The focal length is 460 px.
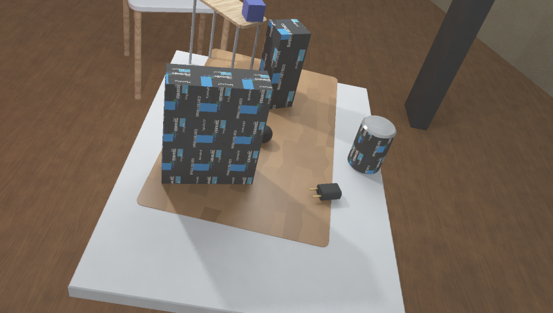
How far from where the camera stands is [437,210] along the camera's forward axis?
1960 mm

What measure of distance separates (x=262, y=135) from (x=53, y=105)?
1.50m

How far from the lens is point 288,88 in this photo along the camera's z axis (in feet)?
3.54

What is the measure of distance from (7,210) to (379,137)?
4.219 feet

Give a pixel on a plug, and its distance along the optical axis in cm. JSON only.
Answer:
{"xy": [327, 192], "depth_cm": 89.6}

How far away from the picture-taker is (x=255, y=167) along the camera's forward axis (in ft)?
2.86

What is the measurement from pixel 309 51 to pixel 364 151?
194.5cm

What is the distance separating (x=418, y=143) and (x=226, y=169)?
1.65 m

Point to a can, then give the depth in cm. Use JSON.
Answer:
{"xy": [371, 144], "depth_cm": 93.7}

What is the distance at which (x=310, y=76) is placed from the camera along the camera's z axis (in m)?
1.25

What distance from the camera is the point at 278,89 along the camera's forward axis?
1067 mm

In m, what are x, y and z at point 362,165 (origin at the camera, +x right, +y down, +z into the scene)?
(0.182, 0.019, 0.975)

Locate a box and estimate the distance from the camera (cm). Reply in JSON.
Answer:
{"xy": [284, 59], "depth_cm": 101.5}

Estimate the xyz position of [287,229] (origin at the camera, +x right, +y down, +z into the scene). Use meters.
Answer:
(0.021, 0.133, 0.833)

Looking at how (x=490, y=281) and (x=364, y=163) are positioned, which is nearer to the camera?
(x=364, y=163)

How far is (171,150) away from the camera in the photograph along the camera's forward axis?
0.81m

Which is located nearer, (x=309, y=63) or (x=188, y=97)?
(x=188, y=97)

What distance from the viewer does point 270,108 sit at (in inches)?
43.31

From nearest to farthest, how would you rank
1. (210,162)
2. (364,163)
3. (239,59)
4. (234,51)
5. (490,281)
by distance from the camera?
(210,162) → (364,163) → (234,51) → (239,59) → (490,281)

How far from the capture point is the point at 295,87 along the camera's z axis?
1.09 m
